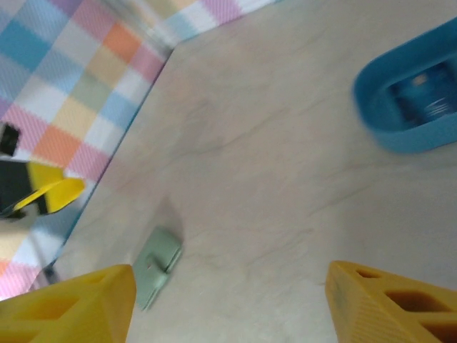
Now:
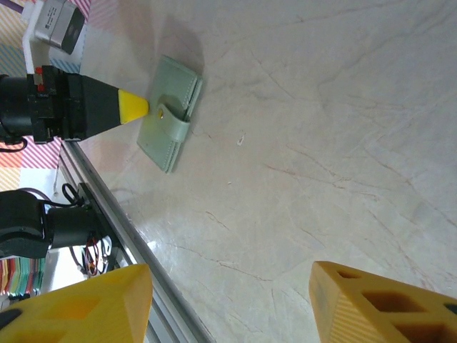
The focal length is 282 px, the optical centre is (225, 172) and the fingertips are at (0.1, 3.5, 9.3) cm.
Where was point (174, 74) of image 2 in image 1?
[164, 240]
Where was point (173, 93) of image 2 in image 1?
[160, 252]
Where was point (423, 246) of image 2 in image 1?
out of view
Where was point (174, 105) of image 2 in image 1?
[160, 261]
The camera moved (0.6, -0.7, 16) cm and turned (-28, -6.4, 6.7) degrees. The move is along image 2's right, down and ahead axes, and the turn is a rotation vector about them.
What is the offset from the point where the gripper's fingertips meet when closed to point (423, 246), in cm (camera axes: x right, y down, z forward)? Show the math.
Same point in image 1: out of view, so can't triangulate
Depth by eye ≈ 13.0 cm
Right of the camera ≈ 9.3 cm
Down from the camera ≈ 3.4 cm
From the fingertips = (right, down, depth) - fingertips = (9.3, 3.4, 13.0) - (0.1, 3.5, 9.3) = (9.2, -0.1, 3.7) cm
Between the fingers? no
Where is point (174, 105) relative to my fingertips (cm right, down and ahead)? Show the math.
Same point in image 1: (160, 261)
Lens distortion: small
Corrected for the turn = (160, 261) rotated by (28, 6.4, -6.7) degrees = (197, 124)
Parallax in x = 197 - 174 = 23 px
Pixels from centre = 197 - 225 = -28 px
Depth = (focal length × move right - pixels from centre × move ahead) / parallax = (282 × 0.6 - (-28) × 16) / 23 = (169.2 - (-448)) / 23 = 617.2 / 23 = 26.8 cm
Right of the camera = (x - centre x) × depth / focal length = (174 - 225) × 26.8 / 282 = -4.8 cm
Down from the camera = (y - centre y) × depth / focal length = (105 - 172) × 26.8 / 282 = -6.4 cm
From the fingertips = (right, down, depth) - fingertips = (-4.8, -6.4, 26.8) - (0.1, 3.5, 9.3) = (-4.9, -9.9, 17.5) cm
Between the fingers? no
